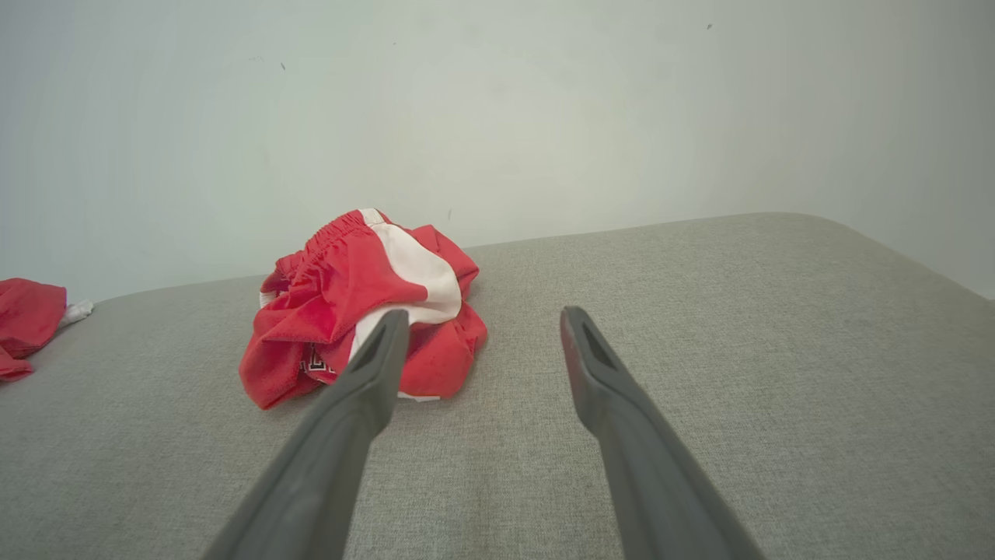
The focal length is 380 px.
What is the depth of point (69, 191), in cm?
64.7
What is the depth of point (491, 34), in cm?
51.1
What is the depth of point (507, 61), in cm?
52.5
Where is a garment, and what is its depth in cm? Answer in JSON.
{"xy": [371, 267], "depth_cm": 22.8}
